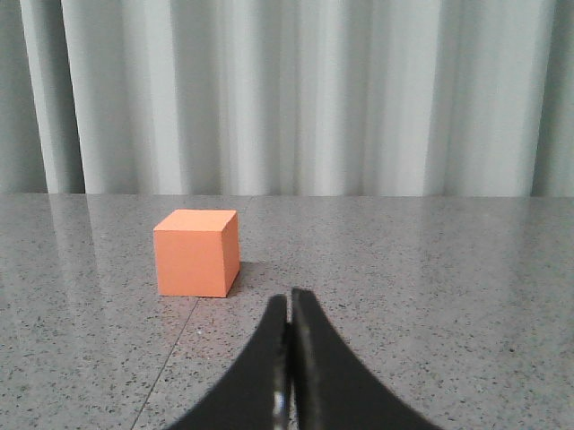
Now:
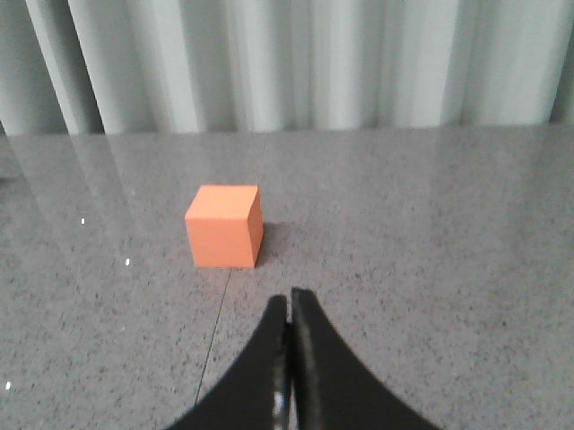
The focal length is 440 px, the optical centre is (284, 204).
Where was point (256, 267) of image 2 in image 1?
[228, 297]
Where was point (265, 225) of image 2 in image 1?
[241, 262]
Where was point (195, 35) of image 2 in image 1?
[187, 100]
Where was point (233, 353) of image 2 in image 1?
[190, 373]
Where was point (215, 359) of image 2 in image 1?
[167, 380]
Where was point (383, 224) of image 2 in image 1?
[369, 264]
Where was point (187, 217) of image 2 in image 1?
[156, 230]
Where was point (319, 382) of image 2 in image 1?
on the gripper
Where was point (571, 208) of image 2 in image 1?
[567, 256]
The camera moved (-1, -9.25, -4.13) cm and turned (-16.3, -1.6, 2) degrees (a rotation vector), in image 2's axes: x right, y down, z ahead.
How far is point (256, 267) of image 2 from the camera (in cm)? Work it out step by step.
Match in image 1: (228, 297)
Lens distortion: small
With the camera's turn undone = (228, 297) rotated by (16.3, 1.6, -2) degrees = (243, 172)
Parallax in y = 172 − 267 = -95 px
Pixels from centre = 172 − 204 = -32 px
Depth = (focal length × move down − pixels from centre × move ahead) / parallax = (440 × (-9.25) − (-32) × (-4.13)) / (-95) = (-4070 − 132.16) / (-95) = -4202.16 / (-95) = 44.2 cm
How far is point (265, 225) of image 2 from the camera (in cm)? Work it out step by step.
Match in image 1: (241, 262)
Lens distortion: small
With the camera's turn undone = (241, 262) rotated by (16.3, 1.6, -2) degrees = (253, 137)
Parallax in y = 137 − 225 = -88 px
Pixels from centre = 137 − 204 = -67 px
Depth = (focal length × move down − pixels from centre × move ahead) / parallax = (440 × (-9.25) − (-67) × (-4.13)) / (-88) = (-4070 − 276.71) / (-88) = -4346.71 / (-88) = 49.4 cm
